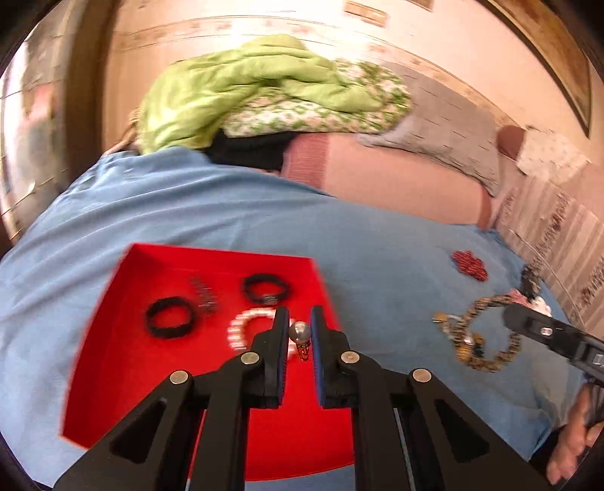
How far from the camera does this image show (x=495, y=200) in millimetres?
694

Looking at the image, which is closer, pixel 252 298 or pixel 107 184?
pixel 252 298

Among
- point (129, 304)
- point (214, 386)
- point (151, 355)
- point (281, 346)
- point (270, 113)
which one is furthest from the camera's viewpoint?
point (270, 113)

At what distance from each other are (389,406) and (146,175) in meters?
0.615

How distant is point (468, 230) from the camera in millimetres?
657

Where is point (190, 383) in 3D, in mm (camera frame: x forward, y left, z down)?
(64, 38, 45)

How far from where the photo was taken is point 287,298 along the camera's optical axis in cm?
27.3

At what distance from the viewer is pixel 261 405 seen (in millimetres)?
66

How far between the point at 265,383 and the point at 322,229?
1.253 ft

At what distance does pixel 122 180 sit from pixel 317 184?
51.5cm

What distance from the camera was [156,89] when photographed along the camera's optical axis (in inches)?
18.91

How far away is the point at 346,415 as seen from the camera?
0.549 ft

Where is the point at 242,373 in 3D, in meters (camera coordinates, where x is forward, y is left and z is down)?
(0.070, 0.020, 0.042)

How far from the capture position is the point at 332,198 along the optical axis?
1.945 ft

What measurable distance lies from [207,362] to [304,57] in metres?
0.782

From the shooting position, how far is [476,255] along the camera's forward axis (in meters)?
0.514

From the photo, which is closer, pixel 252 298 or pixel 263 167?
pixel 252 298

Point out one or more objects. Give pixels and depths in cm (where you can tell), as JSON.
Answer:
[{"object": "white pearl bracelet", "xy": [245, 329]}, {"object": "red tray", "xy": [125, 363], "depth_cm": 14.7}, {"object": "silver ball earring", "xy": [300, 333], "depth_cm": 11.2}, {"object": "dark clip", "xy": [204, 293], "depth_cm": 24.1}]
